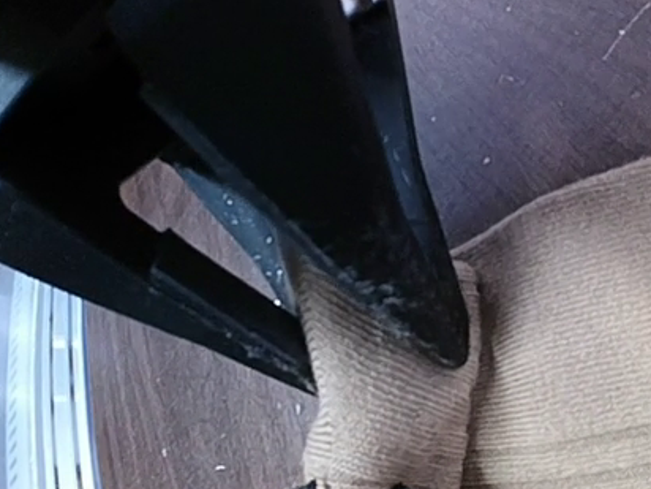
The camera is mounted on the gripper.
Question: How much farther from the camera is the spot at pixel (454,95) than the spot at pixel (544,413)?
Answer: 4.0 cm

